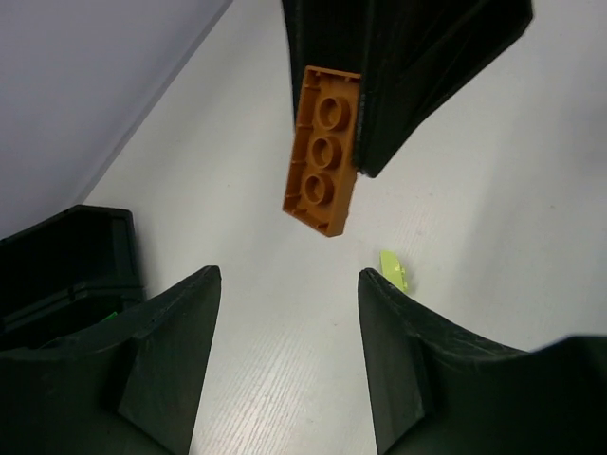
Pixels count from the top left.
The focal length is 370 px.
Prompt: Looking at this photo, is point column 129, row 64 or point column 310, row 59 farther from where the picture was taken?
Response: point column 129, row 64

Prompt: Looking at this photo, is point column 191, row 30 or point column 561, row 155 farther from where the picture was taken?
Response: point column 191, row 30

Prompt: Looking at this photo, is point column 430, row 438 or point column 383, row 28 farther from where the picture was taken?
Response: point column 383, row 28

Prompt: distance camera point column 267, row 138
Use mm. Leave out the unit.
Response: 540

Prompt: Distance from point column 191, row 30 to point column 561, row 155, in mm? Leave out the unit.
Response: 627

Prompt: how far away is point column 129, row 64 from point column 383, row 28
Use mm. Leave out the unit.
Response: 601

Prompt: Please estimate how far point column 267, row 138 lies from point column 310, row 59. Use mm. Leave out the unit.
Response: 403

